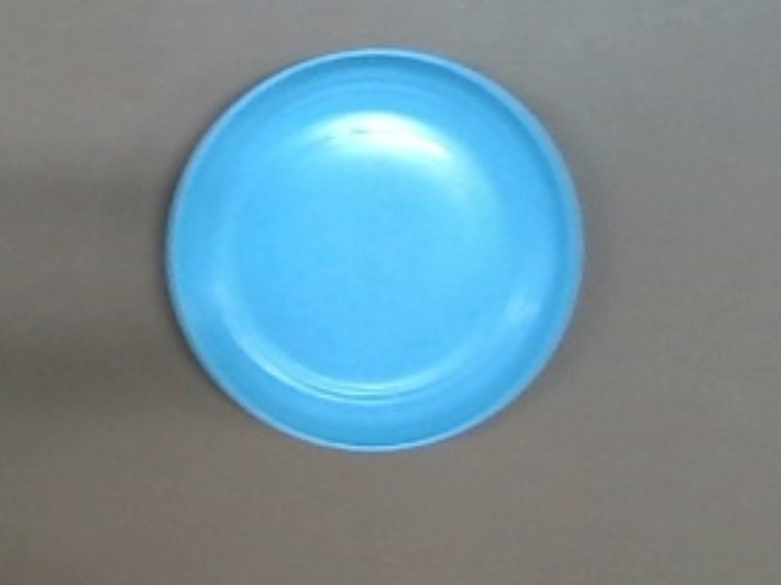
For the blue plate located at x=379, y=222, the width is 20.0 centimetres.
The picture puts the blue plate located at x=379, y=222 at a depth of 54.7 centimetres.
